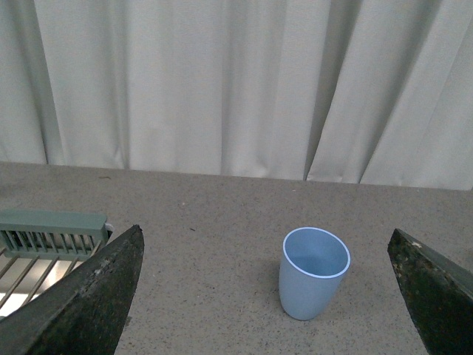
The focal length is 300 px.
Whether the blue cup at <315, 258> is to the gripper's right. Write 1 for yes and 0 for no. 1
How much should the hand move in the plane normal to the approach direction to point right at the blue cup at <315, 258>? right by 9.6 cm; down by 21.9 cm
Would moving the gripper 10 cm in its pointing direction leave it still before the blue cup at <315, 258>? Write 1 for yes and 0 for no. 1
